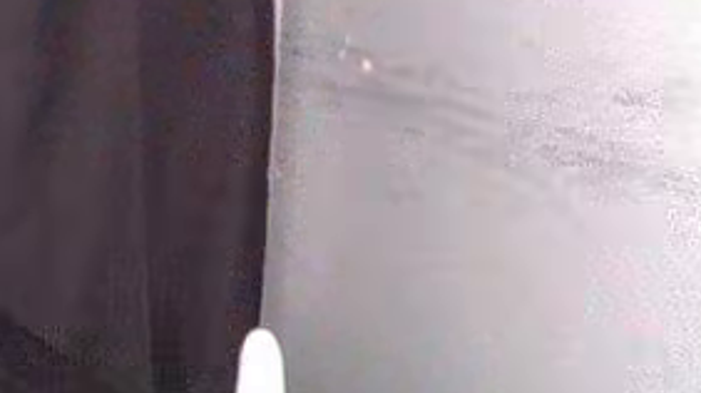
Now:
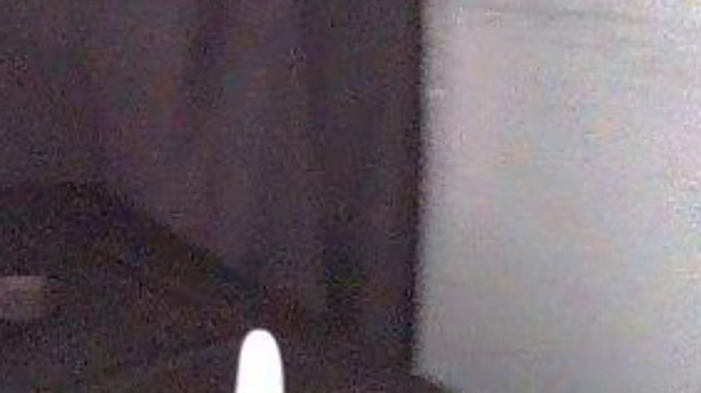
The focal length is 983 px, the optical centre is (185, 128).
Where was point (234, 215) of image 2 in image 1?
[63, 291]
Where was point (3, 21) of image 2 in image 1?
out of view
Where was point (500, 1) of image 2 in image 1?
[346, 84]
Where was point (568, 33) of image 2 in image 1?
[409, 121]
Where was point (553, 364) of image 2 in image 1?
out of view
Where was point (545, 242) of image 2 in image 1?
[379, 335]
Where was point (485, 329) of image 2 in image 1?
out of view
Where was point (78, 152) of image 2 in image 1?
out of view
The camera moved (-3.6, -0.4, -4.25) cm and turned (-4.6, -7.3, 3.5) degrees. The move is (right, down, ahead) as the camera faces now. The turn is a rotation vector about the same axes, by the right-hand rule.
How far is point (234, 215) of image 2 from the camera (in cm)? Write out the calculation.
Same point in image 1: (63, 291)
Lens distortion: small
Corrected for the turn = (63, 291) rotated by (4.6, 7.3, -3.5) degrees = (197, 213)
Disparity in x = 197 - 234 = -37 px
Pixels from centre = 197 - 185 = 12 px
Depth = (focal length * move right - pixels from centre * move ahead) / disparity = (983 * (-3.6) - 12 * (-4.25)) / (-37) = (-3538.8 - (-51)) / (-37) = -3487.8 / (-37) = 94.3 cm
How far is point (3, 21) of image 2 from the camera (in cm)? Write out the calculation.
Same point in image 1: out of view, so can't triangulate
Estimated depth: about 83.6 cm
